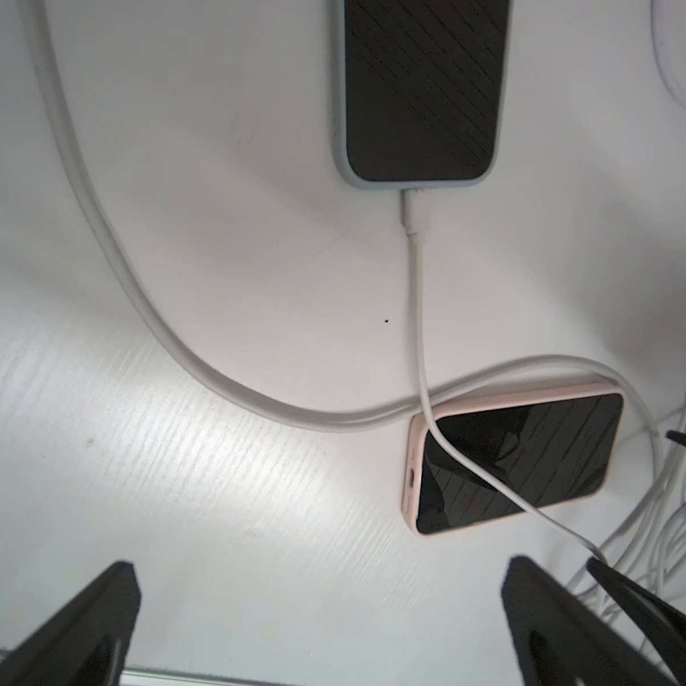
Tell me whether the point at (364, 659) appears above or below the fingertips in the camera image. In the camera image, the point at (364, 659) is below the fingertips.
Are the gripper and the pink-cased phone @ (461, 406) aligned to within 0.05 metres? No.
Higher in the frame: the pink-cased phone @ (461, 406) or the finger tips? The pink-cased phone @ (461, 406) is higher in the frame.
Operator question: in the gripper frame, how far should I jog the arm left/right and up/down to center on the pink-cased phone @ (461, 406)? Aligning the claw with the pink-cased phone @ (461, 406) in the end effector's frame takes 7.5 centimetres right and 3.3 centimetres down.
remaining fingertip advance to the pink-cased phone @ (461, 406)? The fingertips would draw level with the pink-cased phone @ (461, 406) after a forward move of 11.4 centimetres.
